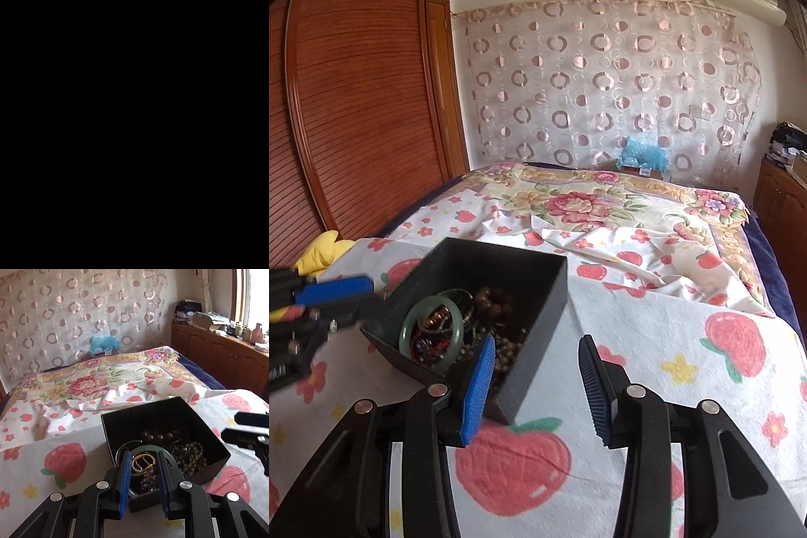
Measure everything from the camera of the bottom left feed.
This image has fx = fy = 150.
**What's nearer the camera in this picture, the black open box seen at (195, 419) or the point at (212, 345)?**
The black open box seen at (195, 419).

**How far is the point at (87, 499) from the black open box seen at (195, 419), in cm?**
18.6 cm.

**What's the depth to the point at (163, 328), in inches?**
78.5 in.

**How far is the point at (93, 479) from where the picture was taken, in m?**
0.192 m.

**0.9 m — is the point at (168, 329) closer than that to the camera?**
No.

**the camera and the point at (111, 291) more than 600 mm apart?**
Yes.

